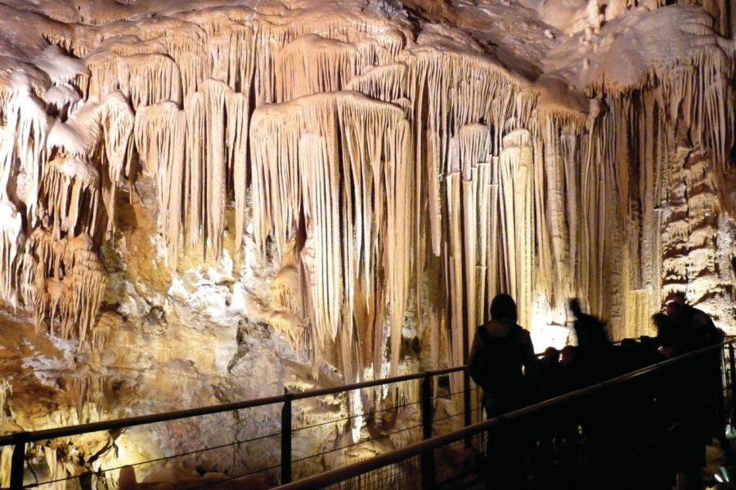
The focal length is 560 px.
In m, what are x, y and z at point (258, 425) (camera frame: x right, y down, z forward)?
(-1.63, 2.67, 8.23)

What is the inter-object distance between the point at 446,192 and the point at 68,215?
13.7ft

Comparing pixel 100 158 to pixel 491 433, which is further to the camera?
pixel 100 158

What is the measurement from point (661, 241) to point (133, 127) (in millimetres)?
5942

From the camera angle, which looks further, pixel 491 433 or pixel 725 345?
pixel 725 345

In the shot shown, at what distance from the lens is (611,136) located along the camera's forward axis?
6.05 metres

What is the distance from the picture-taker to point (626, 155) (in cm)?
611

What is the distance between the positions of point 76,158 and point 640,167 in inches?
240

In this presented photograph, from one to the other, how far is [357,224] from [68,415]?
516 centimetres

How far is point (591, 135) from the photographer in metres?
5.85

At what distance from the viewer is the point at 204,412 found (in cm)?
295

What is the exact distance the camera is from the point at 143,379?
7.93m

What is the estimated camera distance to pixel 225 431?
26.8ft

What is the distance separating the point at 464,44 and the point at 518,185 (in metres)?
1.51

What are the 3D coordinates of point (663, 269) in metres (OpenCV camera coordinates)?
(3.35, 0.27, 6.32)

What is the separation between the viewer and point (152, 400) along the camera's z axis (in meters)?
8.02

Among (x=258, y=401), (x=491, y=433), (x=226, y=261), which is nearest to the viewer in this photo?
(x=491, y=433)

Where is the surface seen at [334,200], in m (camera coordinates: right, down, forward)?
(-0.32, -0.43, 5.36)

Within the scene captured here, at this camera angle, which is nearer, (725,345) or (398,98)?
(725,345)

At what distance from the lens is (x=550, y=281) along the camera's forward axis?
580 centimetres

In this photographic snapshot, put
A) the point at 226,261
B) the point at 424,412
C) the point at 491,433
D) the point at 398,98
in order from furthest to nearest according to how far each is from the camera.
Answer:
the point at 226,261 → the point at 398,98 → the point at 424,412 → the point at 491,433

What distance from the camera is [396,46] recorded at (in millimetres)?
5090

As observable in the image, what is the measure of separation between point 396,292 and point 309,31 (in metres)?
2.64
